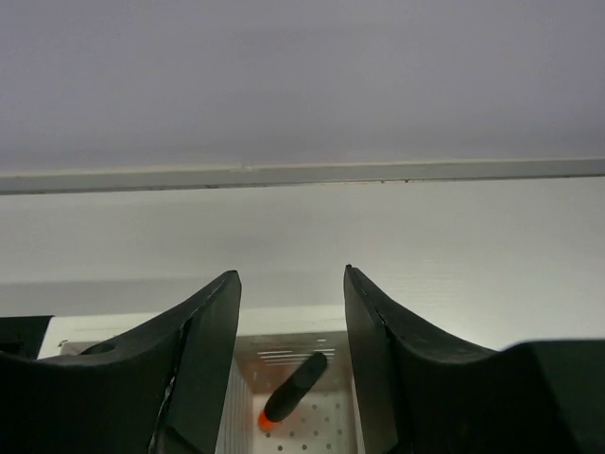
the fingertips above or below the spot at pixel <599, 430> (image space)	above
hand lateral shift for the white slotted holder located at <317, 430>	right: 1.5 centimetres
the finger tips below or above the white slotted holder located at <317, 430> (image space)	above
